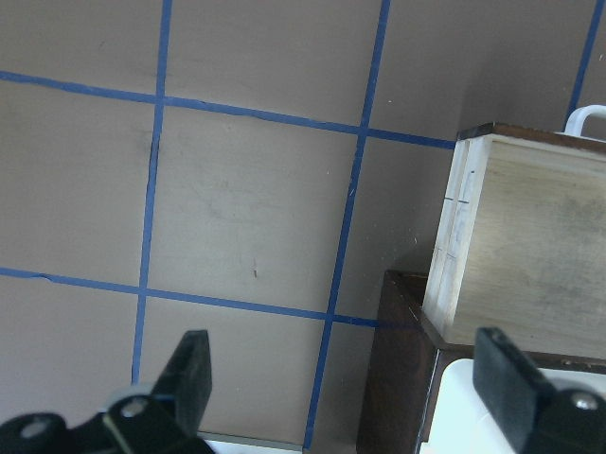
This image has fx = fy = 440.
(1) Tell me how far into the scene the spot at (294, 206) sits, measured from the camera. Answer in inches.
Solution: About 21.2 inches
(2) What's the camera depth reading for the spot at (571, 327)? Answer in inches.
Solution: About 17.3 inches
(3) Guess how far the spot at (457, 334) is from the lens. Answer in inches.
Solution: About 17.2 inches
